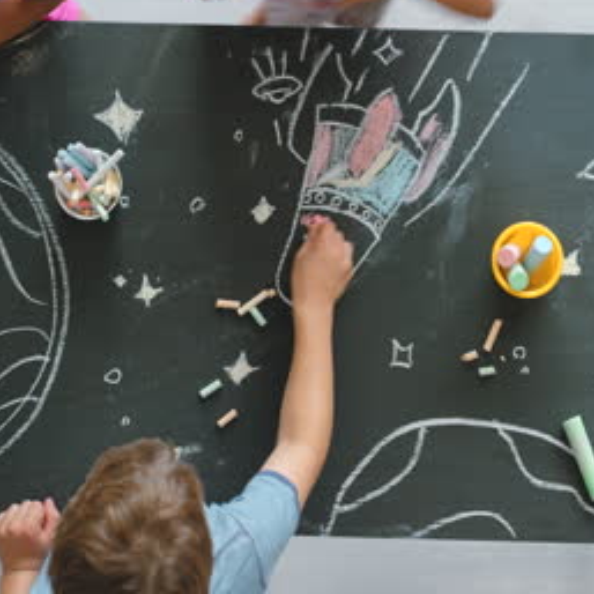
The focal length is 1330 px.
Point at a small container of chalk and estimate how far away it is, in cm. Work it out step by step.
Location: (528, 260)
Edges: (525, 299), (528, 223)
Apparent size = √((528 - 525)² + (299 - 223)²) = 76 px
Actual size ≈ 8.9 cm
Depth = focal length · actual size / apparent size = 1330 · 8.9 / 76 = 155.8 cm
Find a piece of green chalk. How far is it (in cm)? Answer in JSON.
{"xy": [585, 458], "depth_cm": 153.6}
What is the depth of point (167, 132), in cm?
162.1
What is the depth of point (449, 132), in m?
1.626
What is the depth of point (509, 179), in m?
1.605
